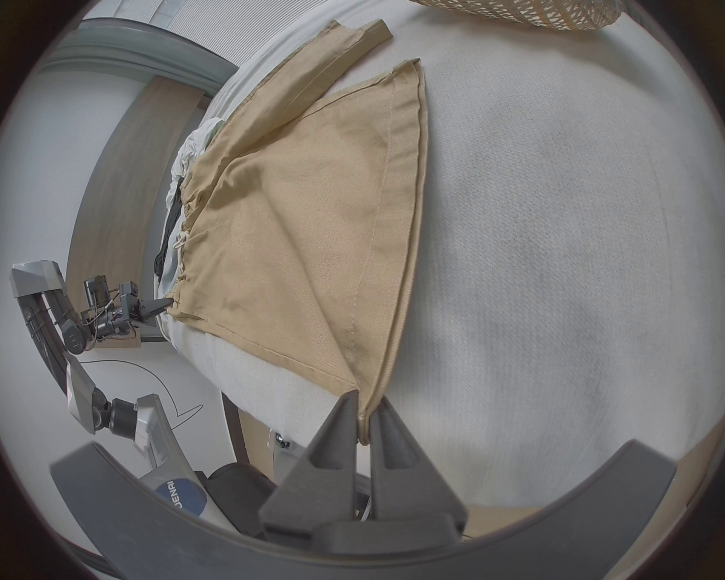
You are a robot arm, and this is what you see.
**Question:** Depth estimate for the surface at (507, 432), please. Answer in inches. Round it. Tell me briefly.
**Answer:** Estimated at 3 inches.

**Question:** Estimate depth: the surface at (492, 292). Answer in inches. Round it. Tell me briefly.
**Answer:** Approximately 3 inches.

**Question:** From the camera, how far is the surface at (310, 358) (inches)? Round it. Tell me briefly.
**Answer:** Close to 5 inches.

**Question:** What's the depth of the surface at (444, 404) in this frame (inches)? Round it. Tell me briefly.
**Answer:** I'd estimate 4 inches.

**Question:** How far does the surface at (293, 208) lie from the point of view of this shot (inches)? Round it. Tell me briefly.
**Answer:** 6 inches or so.

**Question:** Is distance camera to the surface at (313, 350) smaller than 7 inches?
**Answer:** Yes.

**Question:** Give me the depth of the surface at (329, 289). Answer in inches. Round it. Tell me briefly.
**Answer:** 5 inches, roughly.

